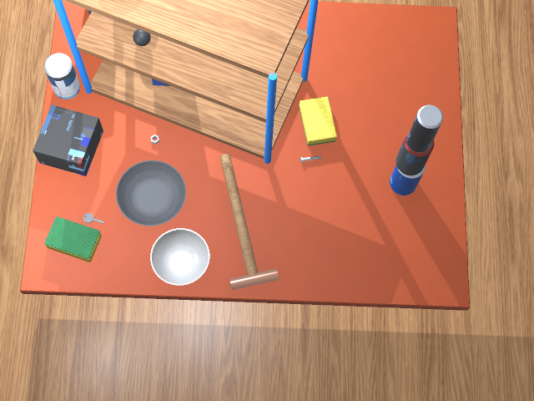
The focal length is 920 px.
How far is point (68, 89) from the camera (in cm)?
222.0
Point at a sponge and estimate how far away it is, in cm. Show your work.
Pixel: (317, 121)
Opposite edges: (313, 99), (322, 143)
Size in the image = √((322 − 313)² + (143 − 99)²) = 45 px
Real size ≈ 11.6 cm
Distance from the camera = focal length × real size ÷ size in the image = 920 × 11.6 ÷ 45 = 237.2 cm
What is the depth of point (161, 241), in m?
2.112
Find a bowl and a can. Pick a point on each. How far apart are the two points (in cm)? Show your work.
Bowl: at (179, 256), depth ≈ 213.3 cm
Can: at (62, 76), depth ≈ 215.6 cm
Difference across the image ≈ 50.7 cm
Depth difference = 215.6 − 213.3 = 2.3 cm
Distance = √(difference across the image² + depth difference²) = √(50.7² + 2.3²) = 50.8 cm
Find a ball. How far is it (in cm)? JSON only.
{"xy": [141, 38], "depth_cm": 203.2}
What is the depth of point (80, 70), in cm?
216.0
